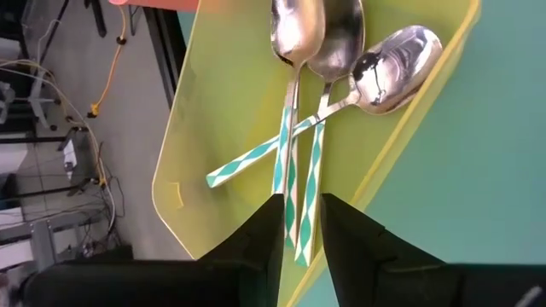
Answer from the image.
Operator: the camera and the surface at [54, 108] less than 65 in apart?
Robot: No.
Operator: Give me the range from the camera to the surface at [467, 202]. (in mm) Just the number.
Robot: 139
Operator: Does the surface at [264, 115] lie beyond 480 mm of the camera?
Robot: No.
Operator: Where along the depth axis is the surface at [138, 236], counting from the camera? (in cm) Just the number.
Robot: 222.9
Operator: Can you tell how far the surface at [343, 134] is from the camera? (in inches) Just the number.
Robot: 6.8
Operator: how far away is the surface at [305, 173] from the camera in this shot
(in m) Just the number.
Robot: 0.189
